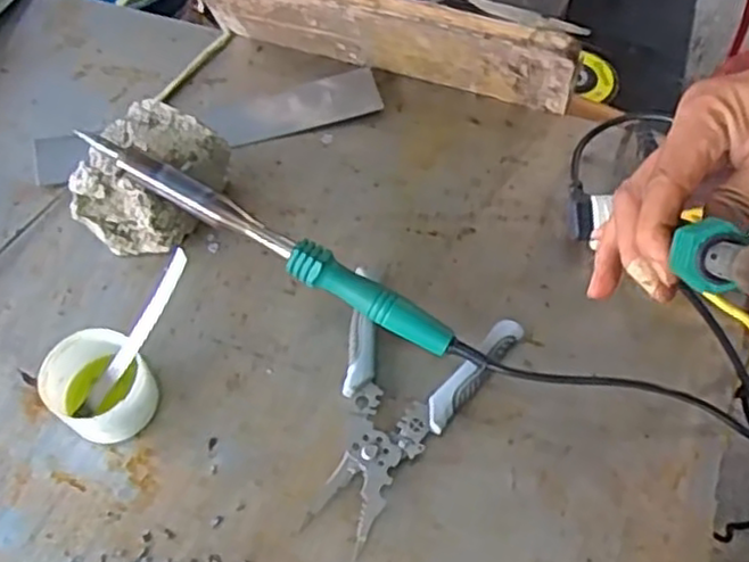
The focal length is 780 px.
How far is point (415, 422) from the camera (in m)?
0.53
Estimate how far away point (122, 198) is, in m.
0.57
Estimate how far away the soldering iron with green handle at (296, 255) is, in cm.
55.9
